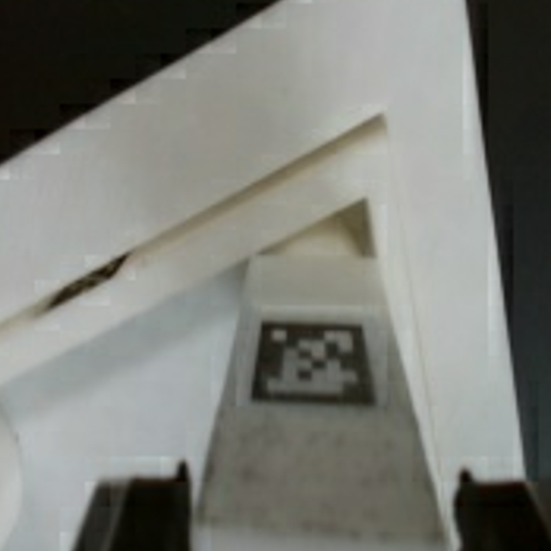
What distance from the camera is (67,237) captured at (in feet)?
0.392

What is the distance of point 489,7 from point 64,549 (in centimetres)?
15.8

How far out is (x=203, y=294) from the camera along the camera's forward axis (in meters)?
0.146

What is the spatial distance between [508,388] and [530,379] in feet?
0.110

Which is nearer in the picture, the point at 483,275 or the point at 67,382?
the point at 483,275

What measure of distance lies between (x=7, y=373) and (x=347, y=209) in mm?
87

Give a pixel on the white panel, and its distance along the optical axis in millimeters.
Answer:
(218, 203), 116 millimeters

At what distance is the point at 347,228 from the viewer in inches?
4.90

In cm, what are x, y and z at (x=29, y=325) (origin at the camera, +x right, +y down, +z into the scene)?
(-5.9, 0.7, 12.3)

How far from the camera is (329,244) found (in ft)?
0.411

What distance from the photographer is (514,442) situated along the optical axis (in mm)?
121

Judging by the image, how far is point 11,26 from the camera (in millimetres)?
140

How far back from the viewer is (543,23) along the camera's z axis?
0.423 feet

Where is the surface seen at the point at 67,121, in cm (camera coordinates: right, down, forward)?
(-5.9, -2.5, 14.3)

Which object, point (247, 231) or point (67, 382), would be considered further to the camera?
point (67, 382)

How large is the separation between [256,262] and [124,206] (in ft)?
0.104

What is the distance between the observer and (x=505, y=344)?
117 millimetres

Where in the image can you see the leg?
(316, 407)
